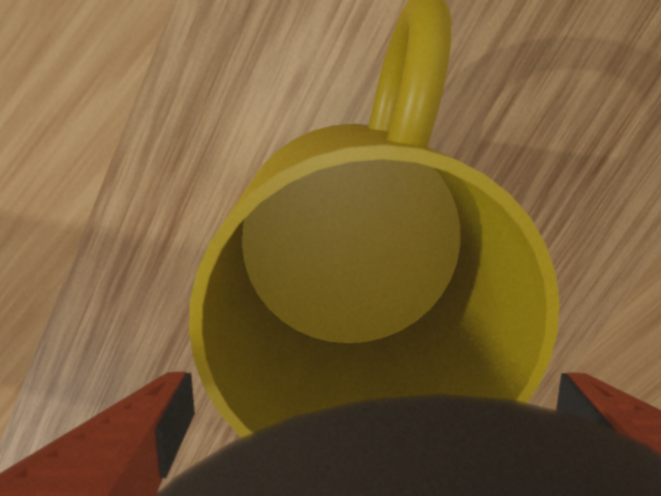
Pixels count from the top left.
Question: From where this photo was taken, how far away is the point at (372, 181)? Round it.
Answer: Roughly 18cm from the viewpoint.

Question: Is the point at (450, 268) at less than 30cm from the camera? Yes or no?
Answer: yes

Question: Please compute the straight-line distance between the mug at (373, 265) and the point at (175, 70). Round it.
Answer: approx 10cm

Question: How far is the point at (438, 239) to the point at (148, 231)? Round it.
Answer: Estimated: 11cm.

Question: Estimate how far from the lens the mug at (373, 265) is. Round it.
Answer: That's 19cm.

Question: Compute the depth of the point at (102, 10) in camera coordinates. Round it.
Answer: Somewhere near 17cm.

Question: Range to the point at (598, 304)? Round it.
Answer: Roughly 21cm.

